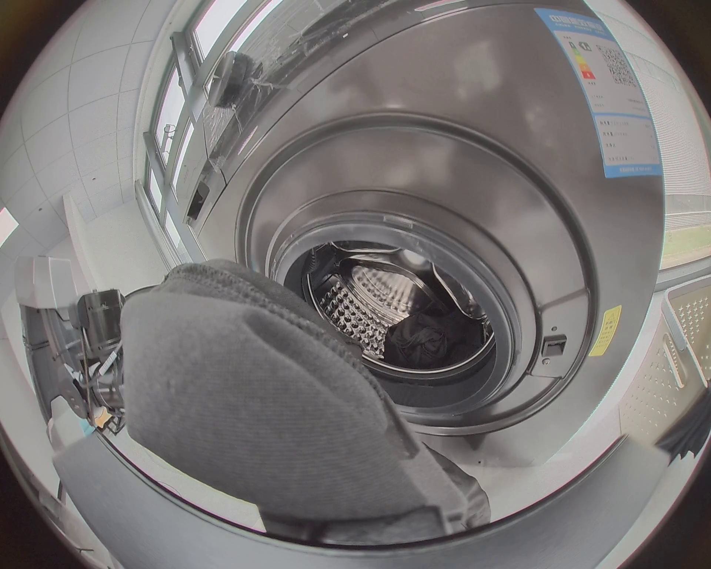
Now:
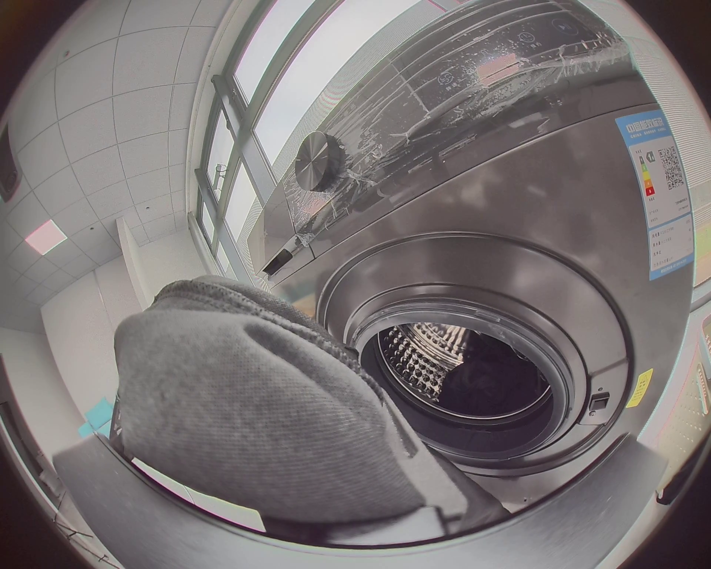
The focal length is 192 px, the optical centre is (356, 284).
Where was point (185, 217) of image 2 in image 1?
[132, 186]
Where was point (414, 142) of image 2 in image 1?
[308, 38]
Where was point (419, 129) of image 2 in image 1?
[313, 25]
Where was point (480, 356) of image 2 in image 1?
[423, 310]
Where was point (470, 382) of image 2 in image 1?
[411, 335]
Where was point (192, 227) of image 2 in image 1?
[139, 197]
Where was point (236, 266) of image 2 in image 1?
[185, 236]
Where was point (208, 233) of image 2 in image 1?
[156, 202]
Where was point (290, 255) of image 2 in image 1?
[207, 187]
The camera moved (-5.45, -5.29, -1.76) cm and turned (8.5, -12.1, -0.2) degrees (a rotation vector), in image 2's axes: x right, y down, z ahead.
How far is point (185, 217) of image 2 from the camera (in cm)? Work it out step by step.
Same point in image 1: (132, 186)
Lens distortion: too large to triangulate
Estimated depth ≈ 253.3 cm
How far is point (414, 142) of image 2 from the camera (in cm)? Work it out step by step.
Same point in image 1: (308, 38)
Lens distortion: too large to triangulate
Estimated depth ≈ 11.2 cm
